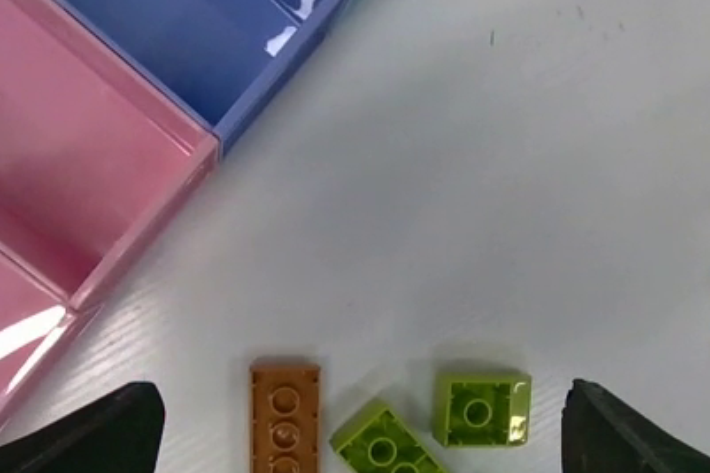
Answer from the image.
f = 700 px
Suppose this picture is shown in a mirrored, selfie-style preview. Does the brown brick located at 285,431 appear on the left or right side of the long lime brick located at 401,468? right
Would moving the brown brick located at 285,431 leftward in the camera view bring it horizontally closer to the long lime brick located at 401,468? no
